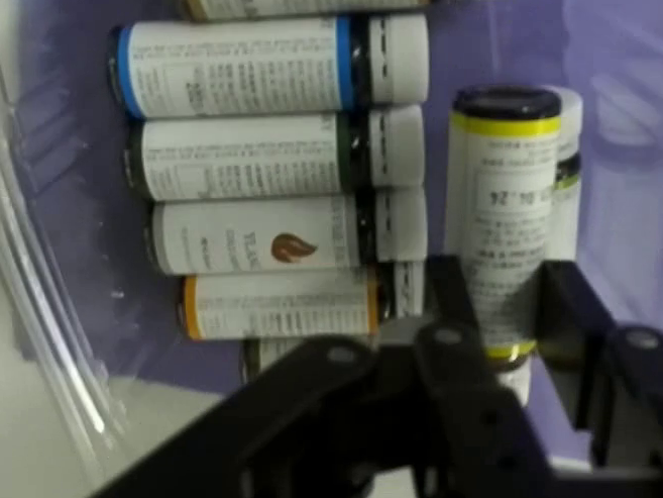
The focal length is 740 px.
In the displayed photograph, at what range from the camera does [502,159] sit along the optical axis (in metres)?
0.151

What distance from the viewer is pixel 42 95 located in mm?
212

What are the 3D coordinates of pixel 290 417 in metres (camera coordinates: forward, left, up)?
(0.105, 0.006, -0.024)

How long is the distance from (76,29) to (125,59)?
0.031 metres

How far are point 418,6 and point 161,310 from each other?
0.134 meters

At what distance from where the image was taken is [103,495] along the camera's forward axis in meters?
0.092

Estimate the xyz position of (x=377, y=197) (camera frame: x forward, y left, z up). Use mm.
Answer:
(202, -13, 14)

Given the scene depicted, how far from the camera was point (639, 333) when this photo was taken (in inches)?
5.00

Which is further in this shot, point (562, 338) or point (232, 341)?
point (232, 341)

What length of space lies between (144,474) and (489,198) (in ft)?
0.301

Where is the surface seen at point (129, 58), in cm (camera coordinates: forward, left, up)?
(17.9, 4.8, 4.6)

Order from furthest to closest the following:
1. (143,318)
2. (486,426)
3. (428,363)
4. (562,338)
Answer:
(143,318) → (562,338) → (428,363) → (486,426)

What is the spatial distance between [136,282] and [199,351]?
0.033 m

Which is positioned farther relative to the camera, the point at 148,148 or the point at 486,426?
the point at 148,148

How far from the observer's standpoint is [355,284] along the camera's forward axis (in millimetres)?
213

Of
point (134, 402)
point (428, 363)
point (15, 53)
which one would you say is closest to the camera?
point (428, 363)

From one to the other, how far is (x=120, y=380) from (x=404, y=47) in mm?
162

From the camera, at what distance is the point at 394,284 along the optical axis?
0.216 meters

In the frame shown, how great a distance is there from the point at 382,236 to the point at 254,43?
6.2cm

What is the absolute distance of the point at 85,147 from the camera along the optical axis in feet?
0.719

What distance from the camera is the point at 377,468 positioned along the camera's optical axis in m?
0.124

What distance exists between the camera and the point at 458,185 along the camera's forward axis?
0.525ft
